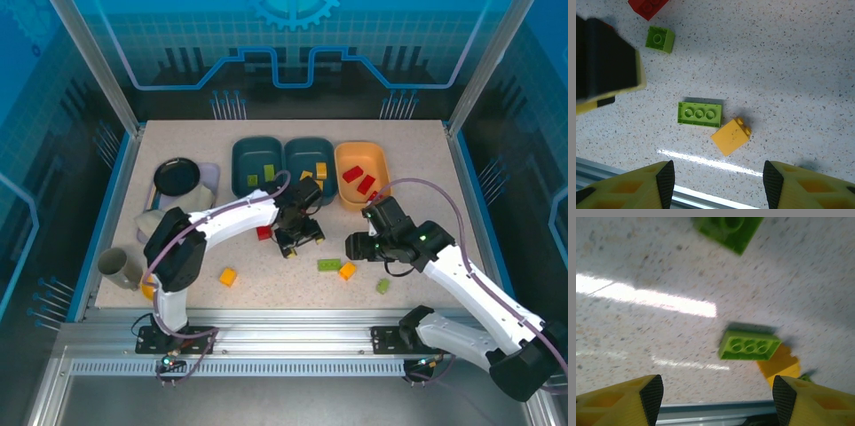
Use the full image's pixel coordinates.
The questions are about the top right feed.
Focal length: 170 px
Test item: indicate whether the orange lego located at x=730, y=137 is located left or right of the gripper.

Right.

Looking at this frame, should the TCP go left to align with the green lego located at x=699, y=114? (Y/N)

Y.

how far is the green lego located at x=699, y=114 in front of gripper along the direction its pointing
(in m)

0.145 meters.

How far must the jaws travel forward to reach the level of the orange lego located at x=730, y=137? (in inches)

4.0 inches.

